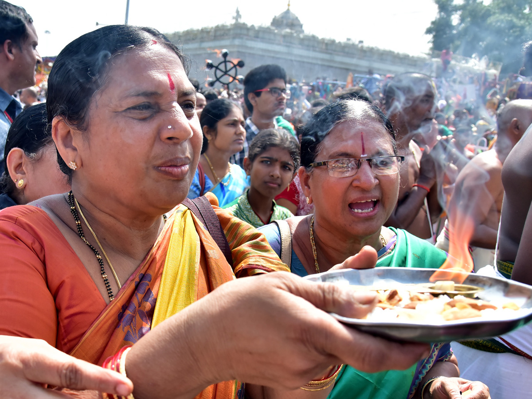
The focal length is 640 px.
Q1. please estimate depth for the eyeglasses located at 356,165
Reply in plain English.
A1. 1.02 m or so.

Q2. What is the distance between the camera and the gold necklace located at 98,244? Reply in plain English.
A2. I'd say 0.80 m.

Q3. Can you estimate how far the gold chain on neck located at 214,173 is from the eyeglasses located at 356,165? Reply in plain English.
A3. Somewhere around 0.88 m.

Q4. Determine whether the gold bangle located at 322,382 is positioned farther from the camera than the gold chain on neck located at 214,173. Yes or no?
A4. no

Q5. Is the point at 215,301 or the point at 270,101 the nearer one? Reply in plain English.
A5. The point at 215,301 is in front.

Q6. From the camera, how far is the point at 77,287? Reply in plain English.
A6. Approximately 0.73 m.

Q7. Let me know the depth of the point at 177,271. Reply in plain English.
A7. 0.82 m.

